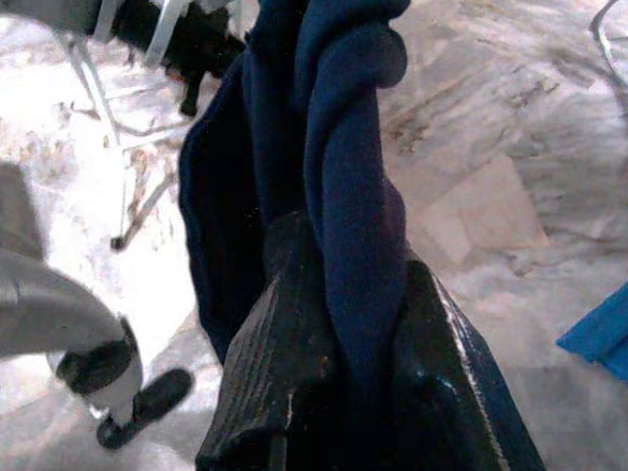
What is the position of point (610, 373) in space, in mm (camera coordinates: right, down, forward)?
(591, 276, 871)

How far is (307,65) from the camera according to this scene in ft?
0.238

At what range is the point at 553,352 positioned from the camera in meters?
0.884

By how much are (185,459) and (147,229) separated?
0.524 metres

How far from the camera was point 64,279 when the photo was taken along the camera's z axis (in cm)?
43.2

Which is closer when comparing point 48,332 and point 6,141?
point 48,332

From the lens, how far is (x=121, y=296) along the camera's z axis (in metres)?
0.934

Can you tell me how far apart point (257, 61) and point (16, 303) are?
36.7cm

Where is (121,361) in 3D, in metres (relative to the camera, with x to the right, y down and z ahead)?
(-0.227, 0.148, 0.512)

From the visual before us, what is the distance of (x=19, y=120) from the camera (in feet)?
4.088

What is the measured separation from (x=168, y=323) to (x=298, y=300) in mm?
908

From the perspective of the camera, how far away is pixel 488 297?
94.4cm

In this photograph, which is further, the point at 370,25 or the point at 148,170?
the point at 148,170

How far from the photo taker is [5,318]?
34.9 centimetres

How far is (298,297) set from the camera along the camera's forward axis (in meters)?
0.063

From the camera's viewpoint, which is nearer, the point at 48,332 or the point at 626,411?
the point at 48,332

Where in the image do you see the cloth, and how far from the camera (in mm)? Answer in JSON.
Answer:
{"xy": [344, 177], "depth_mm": 64}

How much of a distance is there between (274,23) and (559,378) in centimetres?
97.7
